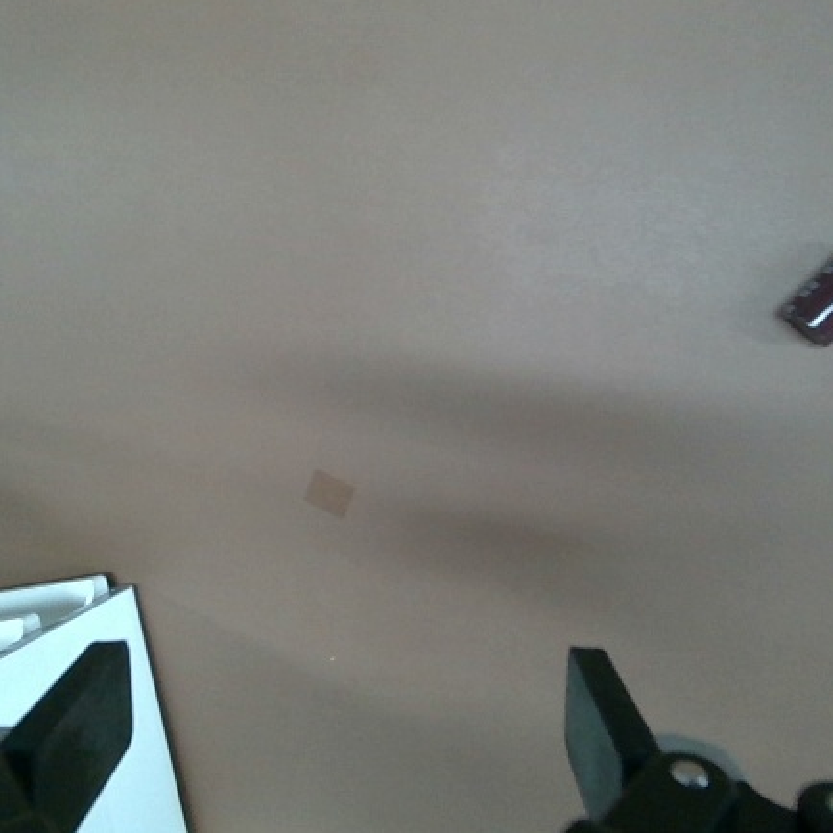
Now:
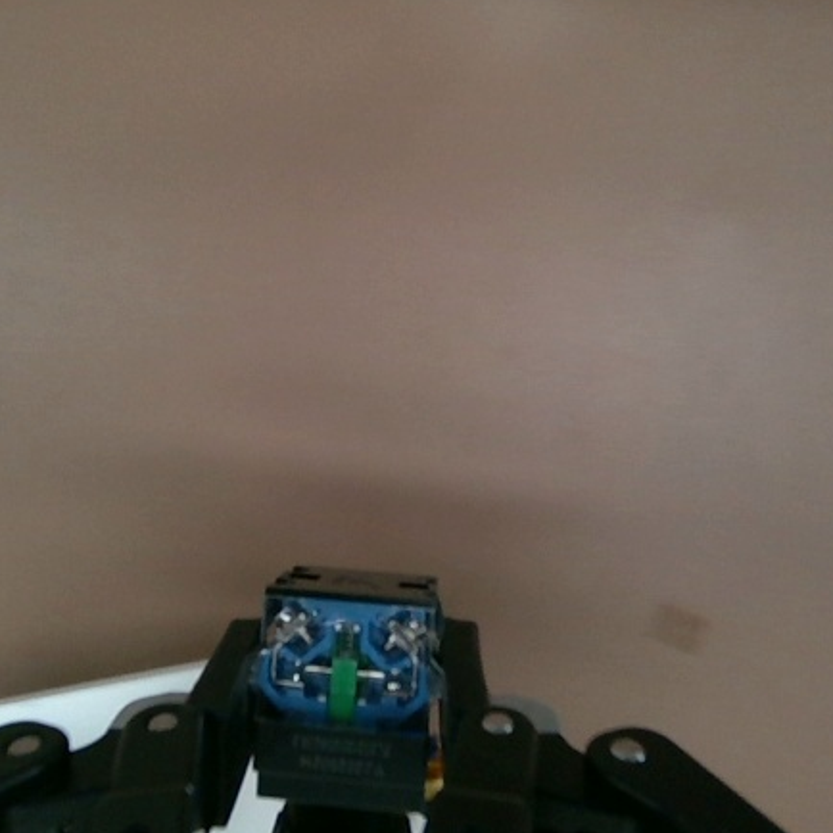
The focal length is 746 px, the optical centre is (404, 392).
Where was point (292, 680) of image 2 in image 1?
moved
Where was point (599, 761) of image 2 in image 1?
on the gripper
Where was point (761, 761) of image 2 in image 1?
[397, 613]
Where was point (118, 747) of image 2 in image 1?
on the gripper
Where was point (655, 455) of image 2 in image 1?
[305, 330]
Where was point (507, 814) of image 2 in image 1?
on the gripper
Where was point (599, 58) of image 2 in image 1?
out of view
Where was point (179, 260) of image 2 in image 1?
out of view
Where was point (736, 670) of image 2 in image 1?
[376, 532]
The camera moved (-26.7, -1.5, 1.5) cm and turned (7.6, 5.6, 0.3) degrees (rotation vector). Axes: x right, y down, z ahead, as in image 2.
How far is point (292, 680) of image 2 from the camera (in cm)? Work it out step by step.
In image 1: it moved, so can't triangulate
Depth: about 13.6 cm
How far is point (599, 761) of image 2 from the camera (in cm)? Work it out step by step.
In image 1: it moves with the camera, so can't triangulate
Depth: about 10.7 cm
